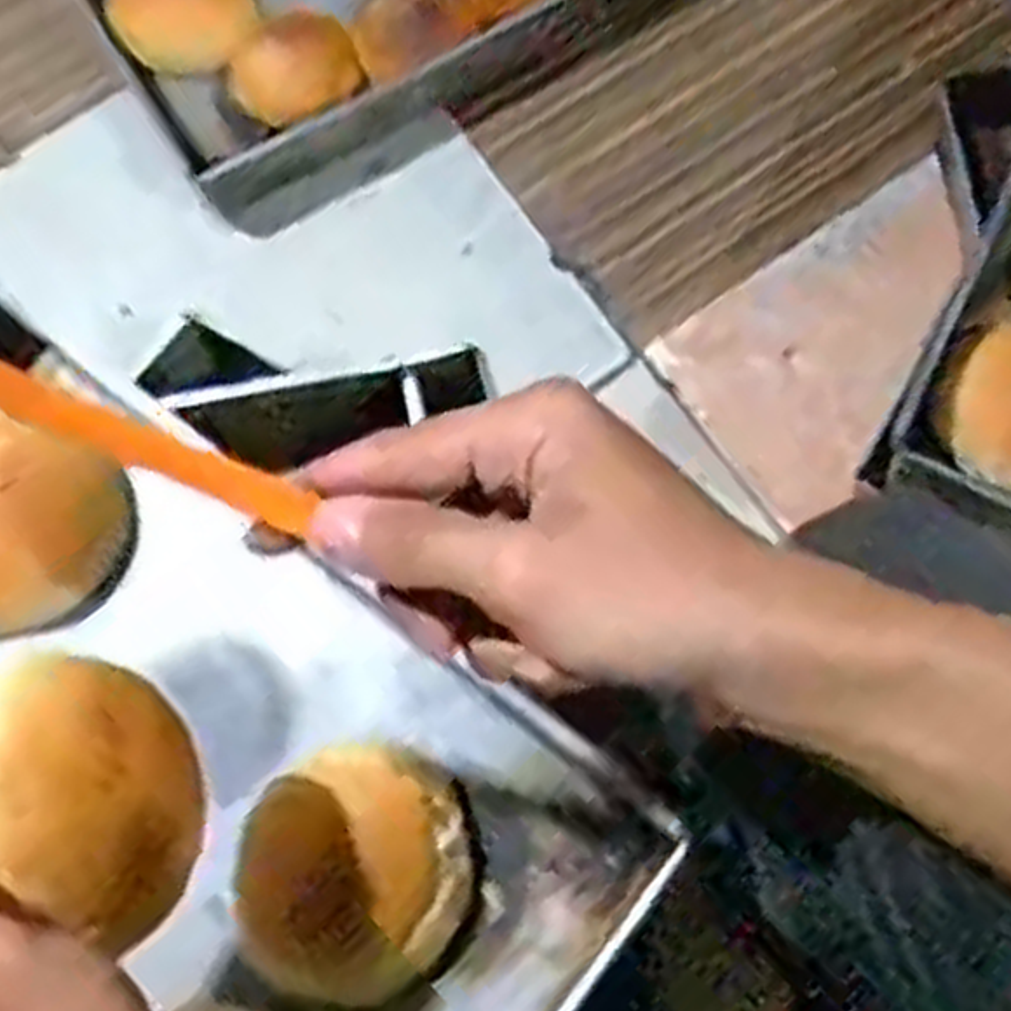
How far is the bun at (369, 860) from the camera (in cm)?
56.0
